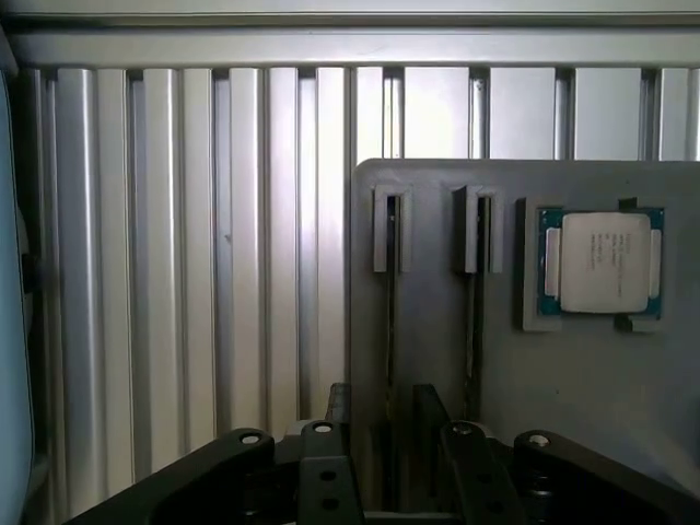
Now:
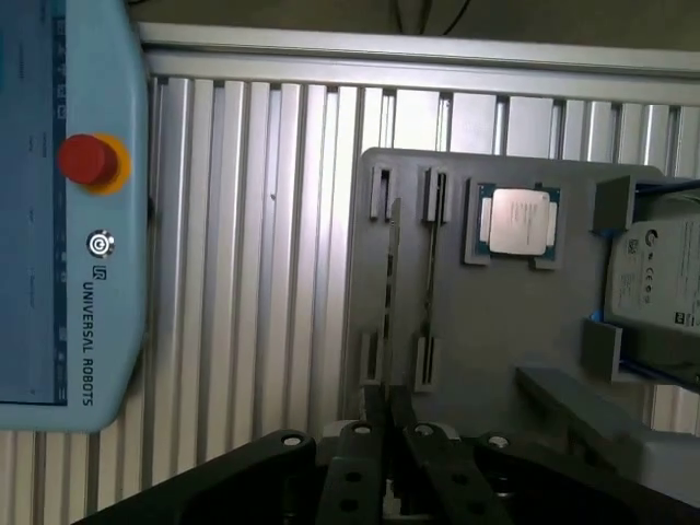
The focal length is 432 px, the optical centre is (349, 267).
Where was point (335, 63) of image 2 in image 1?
[309, 35]
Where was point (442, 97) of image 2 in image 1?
[472, 75]
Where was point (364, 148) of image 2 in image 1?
[360, 158]
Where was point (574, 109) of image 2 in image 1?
[673, 82]
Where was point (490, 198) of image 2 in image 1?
[558, 229]
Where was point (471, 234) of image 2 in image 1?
[532, 286]
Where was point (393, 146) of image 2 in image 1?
[403, 153]
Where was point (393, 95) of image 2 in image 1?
[399, 76]
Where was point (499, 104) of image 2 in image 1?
[557, 80]
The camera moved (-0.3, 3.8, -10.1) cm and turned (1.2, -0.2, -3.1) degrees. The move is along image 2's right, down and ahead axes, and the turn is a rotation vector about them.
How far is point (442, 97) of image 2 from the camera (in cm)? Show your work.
Match in image 1: (472, 75)
Lens distortion: small
Without the rotation = (472, 75) rotated by (-1.2, 0.2, 3.1) degrees = (482, 92)
Shift in x = 482 - 442 = 40 px
Pixels from centre = 482 - 349 = 133 px
Depth = (focal length * move right - pixels from centre * move ahead) / shift = (432 * (-0.3) - 133 * (-10.1)) / 40 = (-129.6 - (-1343.3)) / 40 = 1213.7 / 40 = 30.3 cm
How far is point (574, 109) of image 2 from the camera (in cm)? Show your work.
Match in image 1: (673, 82)
Lens distortion: small
Without the rotation = (673, 82) rotated by (-1.2, 0.2, 3.1) degrees = (682, 110)
Shift in x = 682 - 574 = 108 px
Pixels from centre = 682 - 349 = 333 px
Depth = (focal length * move right - pixels from centre * move ahead) / shift = (432 * (-0.3) - 333 * (-10.1)) / 108 = (-129.6 - (-3363.3)) / 108 = 3233.7 / 108 = 29.9 cm
